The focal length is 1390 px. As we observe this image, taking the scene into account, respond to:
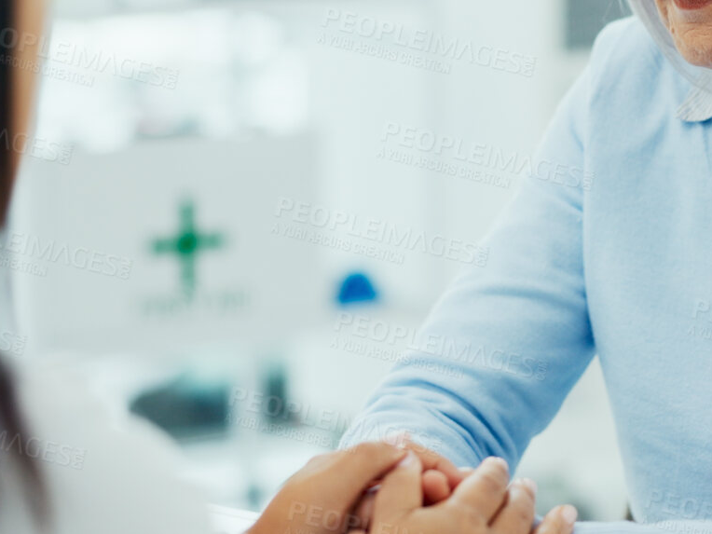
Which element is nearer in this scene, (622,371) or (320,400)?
(622,371)

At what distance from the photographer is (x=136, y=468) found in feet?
2.38

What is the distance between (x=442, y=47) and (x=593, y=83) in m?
1.74

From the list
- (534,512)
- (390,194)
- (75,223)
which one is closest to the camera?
(534,512)

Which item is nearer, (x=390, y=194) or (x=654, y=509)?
(x=654, y=509)

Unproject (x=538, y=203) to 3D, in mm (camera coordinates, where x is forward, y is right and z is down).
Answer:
(1307, 172, -60)

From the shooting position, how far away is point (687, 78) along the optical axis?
49.8 inches

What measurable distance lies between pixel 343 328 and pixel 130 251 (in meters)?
0.57

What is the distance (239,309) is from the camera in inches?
107

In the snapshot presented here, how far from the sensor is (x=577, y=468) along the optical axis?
117 inches

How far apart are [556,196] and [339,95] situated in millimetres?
1912

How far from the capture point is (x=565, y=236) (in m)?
1.28

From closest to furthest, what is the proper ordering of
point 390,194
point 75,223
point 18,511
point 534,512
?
1. point 18,511
2. point 534,512
3. point 75,223
4. point 390,194

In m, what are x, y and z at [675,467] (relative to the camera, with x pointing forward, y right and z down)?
(1.21, 0.28, 0.18)

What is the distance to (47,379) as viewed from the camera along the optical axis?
2.38ft

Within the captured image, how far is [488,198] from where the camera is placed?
3.15m

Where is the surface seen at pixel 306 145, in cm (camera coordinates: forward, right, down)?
(270, -10, -23)

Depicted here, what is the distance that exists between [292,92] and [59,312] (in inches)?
54.1

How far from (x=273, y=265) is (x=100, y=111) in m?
0.45

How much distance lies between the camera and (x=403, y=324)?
314 cm

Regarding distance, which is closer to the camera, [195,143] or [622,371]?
[622,371]

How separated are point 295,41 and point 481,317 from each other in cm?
191

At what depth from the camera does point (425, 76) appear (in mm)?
3095
